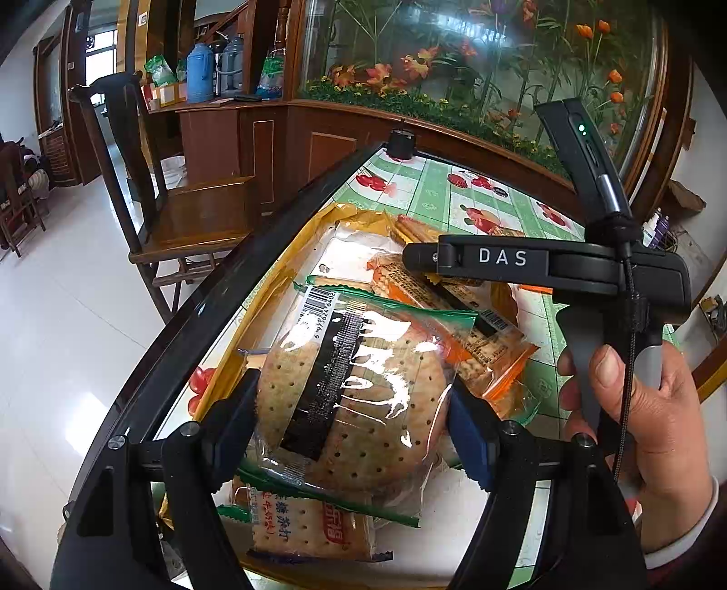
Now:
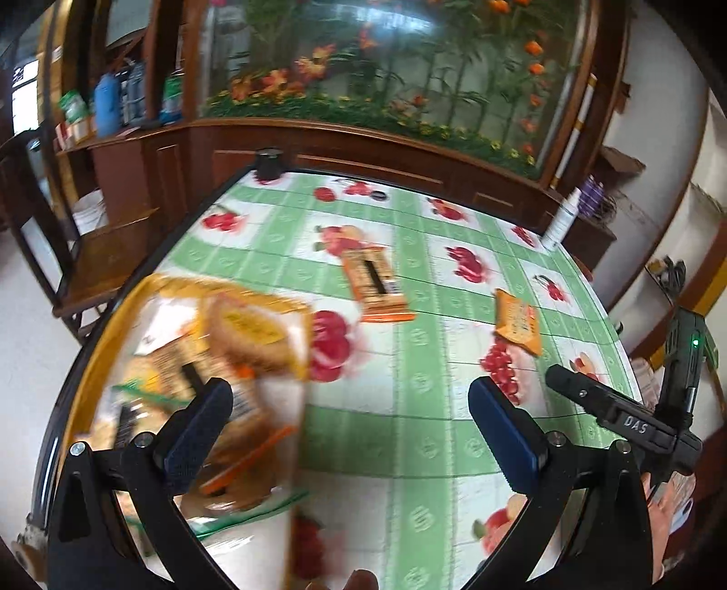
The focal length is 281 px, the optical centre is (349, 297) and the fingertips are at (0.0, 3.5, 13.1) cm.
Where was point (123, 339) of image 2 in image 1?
[304, 258]
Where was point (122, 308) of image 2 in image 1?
[310, 224]
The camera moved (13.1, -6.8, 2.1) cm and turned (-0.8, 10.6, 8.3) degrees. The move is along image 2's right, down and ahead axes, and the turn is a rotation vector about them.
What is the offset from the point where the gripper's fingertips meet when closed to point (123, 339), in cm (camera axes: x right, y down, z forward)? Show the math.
Same point in image 1: (304, 258)
Lens distortion: too large to triangulate
Depth ≈ 20.0 cm
Right of the camera ≈ -21.5 cm
Down from the camera ≈ 4.0 cm
Offset = (right, down, depth) - fingertips = (-21.5, 4.0, 20.0) - (0.0, 3.5, 13.1) = (-21.5, 0.5, 6.9) cm
Is that point where the fingertips would close? no
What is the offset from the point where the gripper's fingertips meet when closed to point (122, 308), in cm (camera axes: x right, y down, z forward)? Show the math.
Same point in image 1: (310, 224)
Lens distortion: too large to triangulate
Depth ≈ 20.2 cm
Right of the camera ≈ -21.5 cm
Down from the camera ≈ 1.0 cm
Offset = (right, down, depth) - fingertips = (-21.5, 1.0, 20.2) - (0.0, 3.5, 13.1) = (-21.5, -2.5, 7.1) cm
Is that point where the fingertips would close? no
